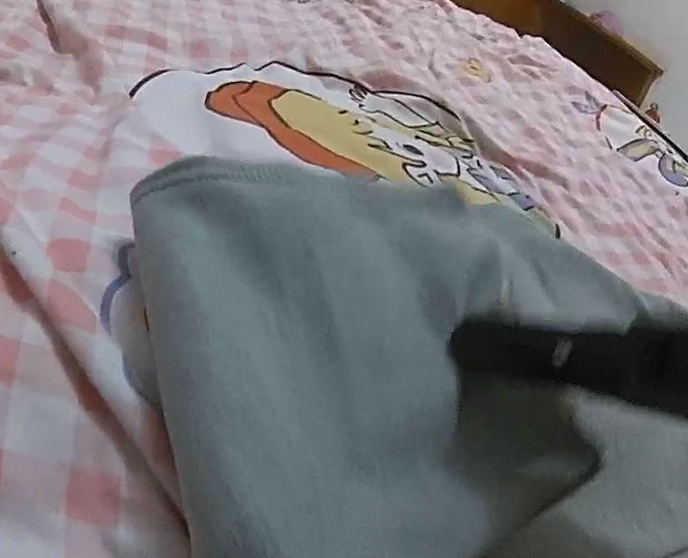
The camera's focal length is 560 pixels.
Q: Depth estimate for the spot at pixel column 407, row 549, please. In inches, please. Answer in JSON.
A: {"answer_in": 5.4}
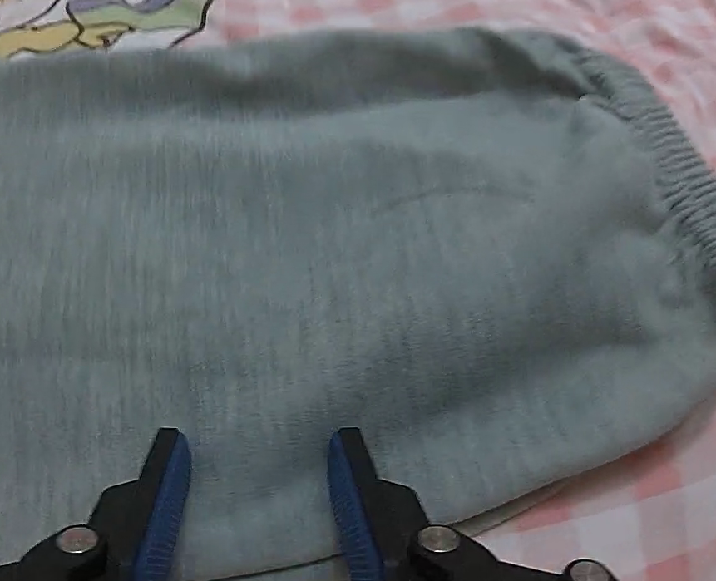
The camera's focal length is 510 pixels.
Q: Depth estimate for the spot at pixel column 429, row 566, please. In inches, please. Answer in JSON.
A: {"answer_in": 2.9}
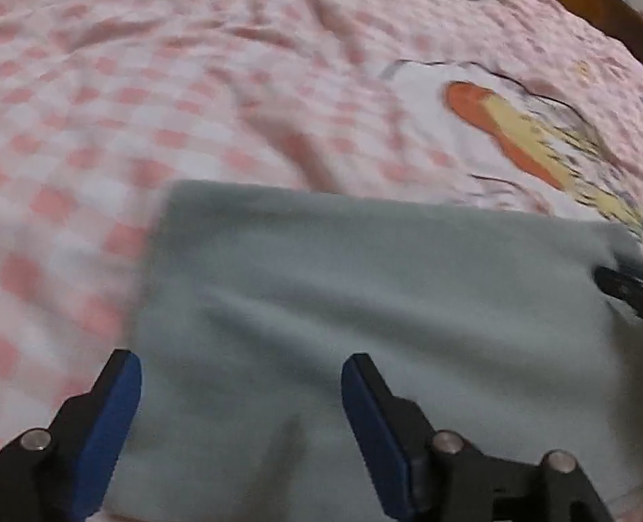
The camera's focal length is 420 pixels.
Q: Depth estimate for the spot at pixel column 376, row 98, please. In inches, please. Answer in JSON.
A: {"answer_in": 12.5}
